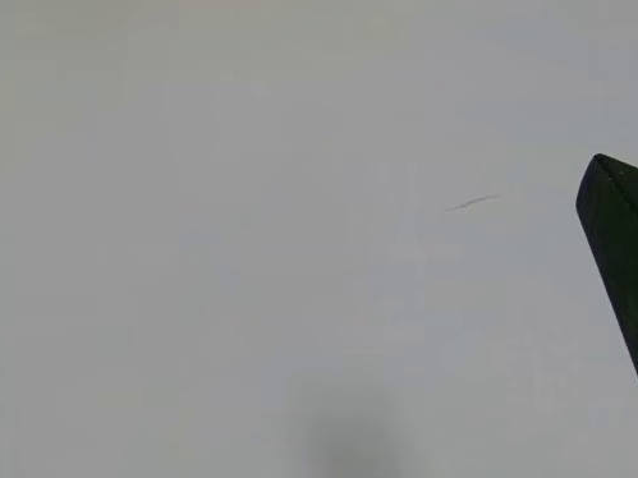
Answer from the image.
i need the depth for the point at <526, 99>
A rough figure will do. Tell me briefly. 13 inches, roughly.
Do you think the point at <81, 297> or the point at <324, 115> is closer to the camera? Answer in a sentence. The point at <81, 297> is nearer.
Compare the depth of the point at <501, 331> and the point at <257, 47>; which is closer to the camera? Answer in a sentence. The point at <501, 331> is closest.
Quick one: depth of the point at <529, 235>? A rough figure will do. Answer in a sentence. It's about 11 inches away.
